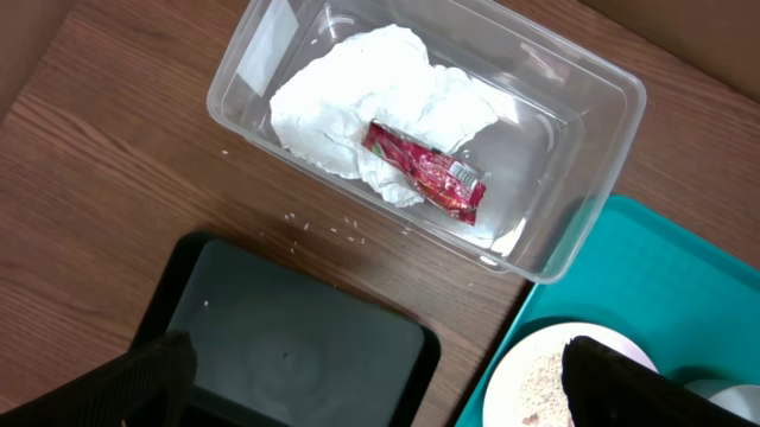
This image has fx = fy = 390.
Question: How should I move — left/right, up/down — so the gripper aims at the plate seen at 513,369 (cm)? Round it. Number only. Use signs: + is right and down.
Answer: 13, 24

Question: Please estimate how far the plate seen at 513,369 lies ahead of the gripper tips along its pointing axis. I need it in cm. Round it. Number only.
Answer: 21

